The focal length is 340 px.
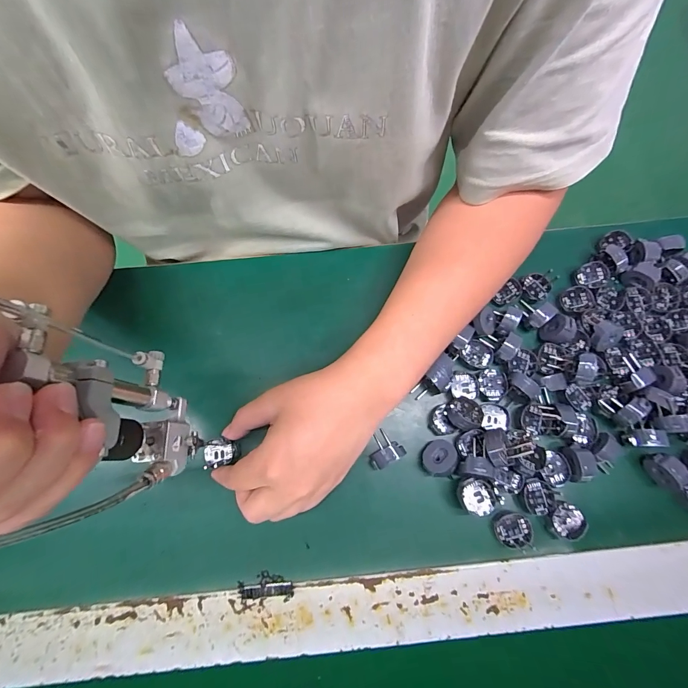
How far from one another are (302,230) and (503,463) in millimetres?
263

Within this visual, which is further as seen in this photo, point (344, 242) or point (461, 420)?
point (344, 242)

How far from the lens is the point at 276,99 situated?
202 millimetres

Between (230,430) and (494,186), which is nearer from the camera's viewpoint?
(494,186)

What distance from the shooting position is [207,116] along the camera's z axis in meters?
0.207

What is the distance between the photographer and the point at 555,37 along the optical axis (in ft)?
0.586

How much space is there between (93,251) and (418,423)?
1.058ft

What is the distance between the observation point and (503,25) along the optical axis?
183mm

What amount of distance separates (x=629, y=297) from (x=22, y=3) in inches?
18.36

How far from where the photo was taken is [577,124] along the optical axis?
227 mm

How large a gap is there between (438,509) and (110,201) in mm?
360

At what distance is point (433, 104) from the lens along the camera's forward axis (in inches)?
8.43

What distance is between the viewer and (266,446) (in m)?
0.240

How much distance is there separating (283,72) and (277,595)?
35.9cm

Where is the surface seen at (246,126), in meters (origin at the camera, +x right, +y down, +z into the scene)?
(-0.063, -0.141, 0.222)

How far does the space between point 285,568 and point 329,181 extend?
31.1 cm

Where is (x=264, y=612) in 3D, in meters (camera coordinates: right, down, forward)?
(-0.063, 0.212, 0.269)

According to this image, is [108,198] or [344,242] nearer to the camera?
[108,198]

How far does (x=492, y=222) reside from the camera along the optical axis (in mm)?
273

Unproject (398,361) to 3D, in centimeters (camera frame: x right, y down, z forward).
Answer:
(4.0, 1.3, 25.2)

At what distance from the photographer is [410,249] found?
32.3cm
